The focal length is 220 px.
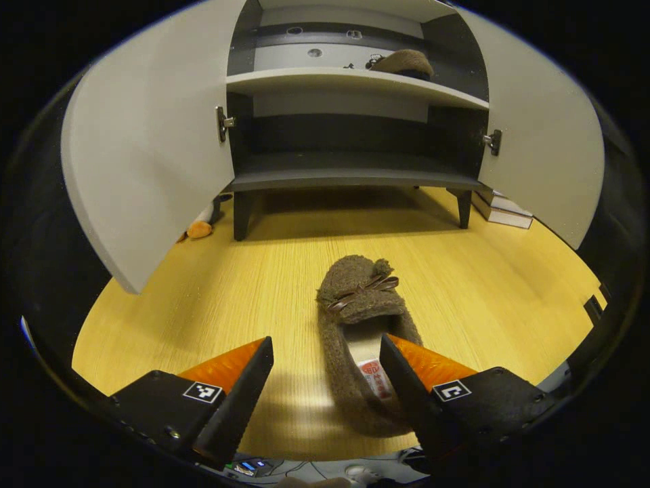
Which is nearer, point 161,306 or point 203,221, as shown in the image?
point 161,306

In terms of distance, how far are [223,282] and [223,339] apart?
7.7 centimetres

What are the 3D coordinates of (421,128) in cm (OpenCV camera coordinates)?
(20.5, -28.2, 36.9)

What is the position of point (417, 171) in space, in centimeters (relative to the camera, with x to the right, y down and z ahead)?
(12.8, -11.5, 26.6)

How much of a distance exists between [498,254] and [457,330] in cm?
18.4

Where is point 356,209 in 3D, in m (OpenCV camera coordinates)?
(0.052, -0.065, 0.353)

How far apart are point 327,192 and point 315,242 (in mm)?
172

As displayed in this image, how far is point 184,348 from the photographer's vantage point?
0.145 metres

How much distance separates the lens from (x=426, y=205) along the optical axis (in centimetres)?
37.6

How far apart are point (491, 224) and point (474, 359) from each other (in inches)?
12.38

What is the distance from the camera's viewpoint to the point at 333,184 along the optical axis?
0.236 metres

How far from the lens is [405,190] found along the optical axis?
43.1 cm

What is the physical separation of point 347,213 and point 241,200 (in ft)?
0.542

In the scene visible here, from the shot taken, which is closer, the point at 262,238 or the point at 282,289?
the point at 282,289

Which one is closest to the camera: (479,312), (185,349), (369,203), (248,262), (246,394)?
(246,394)

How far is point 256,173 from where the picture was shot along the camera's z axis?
25.1cm

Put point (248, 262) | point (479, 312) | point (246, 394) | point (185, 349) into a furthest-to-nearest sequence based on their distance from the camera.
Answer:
point (248, 262) → point (479, 312) → point (185, 349) → point (246, 394)

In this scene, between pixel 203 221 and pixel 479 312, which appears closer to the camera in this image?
pixel 479 312

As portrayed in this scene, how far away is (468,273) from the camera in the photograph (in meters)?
0.224

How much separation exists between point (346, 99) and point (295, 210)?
26.7 centimetres

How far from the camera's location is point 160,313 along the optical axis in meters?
0.172

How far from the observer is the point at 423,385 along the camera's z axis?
7.1 centimetres

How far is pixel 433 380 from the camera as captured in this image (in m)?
0.073
